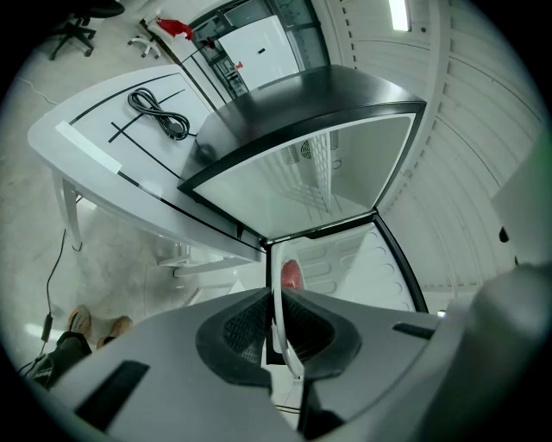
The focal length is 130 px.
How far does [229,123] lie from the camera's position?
9.05 inches

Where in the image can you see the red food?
(292, 274)

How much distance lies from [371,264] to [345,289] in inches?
4.32

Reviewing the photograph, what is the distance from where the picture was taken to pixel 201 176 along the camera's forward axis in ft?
0.635

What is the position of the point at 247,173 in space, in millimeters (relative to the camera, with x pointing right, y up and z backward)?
(-103, 171, -460)

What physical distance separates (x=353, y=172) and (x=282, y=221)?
338 millimetres

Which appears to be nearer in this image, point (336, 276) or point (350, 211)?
point (336, 276)

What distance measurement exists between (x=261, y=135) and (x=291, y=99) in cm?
10.7

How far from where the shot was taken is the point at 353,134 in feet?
1.055

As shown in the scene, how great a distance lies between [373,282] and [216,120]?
0.616 m

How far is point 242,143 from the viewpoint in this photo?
0.546 feet

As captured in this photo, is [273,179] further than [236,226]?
Yes

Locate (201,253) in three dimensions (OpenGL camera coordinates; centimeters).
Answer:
(-40.1, -18.5, -64.4)

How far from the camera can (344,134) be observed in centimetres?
35.2

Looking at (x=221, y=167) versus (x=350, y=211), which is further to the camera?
(x=350, y=211)

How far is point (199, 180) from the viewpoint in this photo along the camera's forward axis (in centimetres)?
20.0

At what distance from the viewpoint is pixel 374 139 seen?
24.3cm

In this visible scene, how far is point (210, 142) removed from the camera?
8.71 inches
